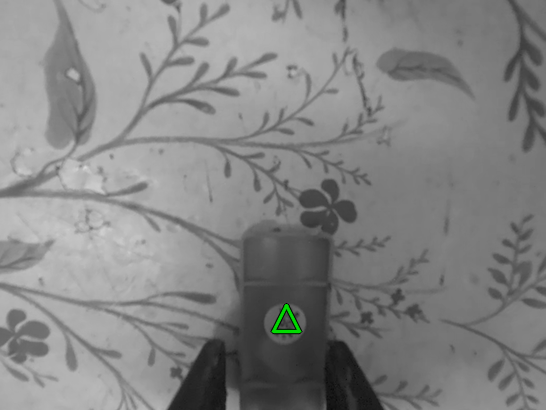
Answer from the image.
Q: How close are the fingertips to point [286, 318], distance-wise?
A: 1.3 cm
